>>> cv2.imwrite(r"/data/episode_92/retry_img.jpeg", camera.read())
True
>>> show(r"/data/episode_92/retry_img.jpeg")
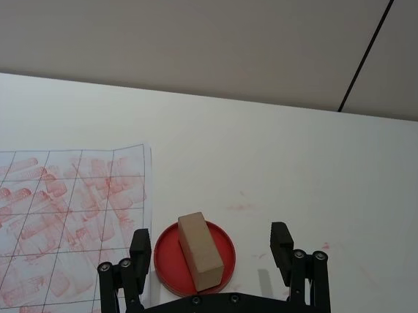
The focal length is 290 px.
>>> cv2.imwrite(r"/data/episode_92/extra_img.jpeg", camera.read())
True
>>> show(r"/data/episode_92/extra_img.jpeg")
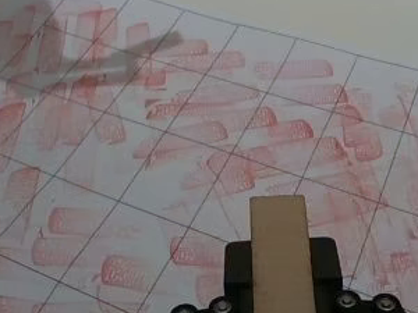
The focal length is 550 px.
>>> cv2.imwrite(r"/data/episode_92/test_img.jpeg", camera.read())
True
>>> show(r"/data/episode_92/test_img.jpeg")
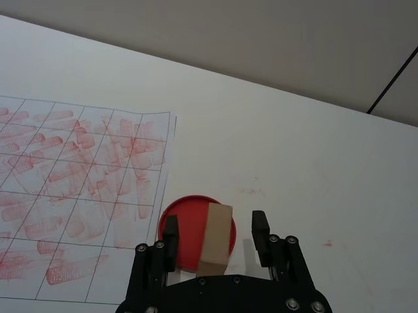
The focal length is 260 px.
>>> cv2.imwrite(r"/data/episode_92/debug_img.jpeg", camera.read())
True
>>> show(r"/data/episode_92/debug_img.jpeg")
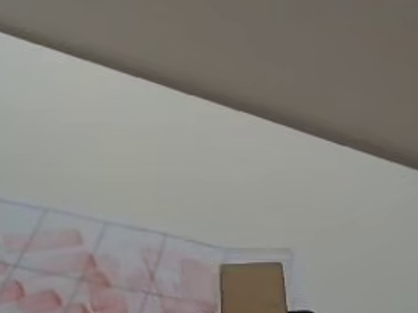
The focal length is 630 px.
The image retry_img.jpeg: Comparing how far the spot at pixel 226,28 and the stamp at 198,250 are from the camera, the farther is the spot at pixel 226,28.
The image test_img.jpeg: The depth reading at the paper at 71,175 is 22.2 cm.
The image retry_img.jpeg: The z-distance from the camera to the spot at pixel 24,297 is 18.6 cm.
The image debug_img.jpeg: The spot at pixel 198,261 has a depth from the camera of 29.9 cm.
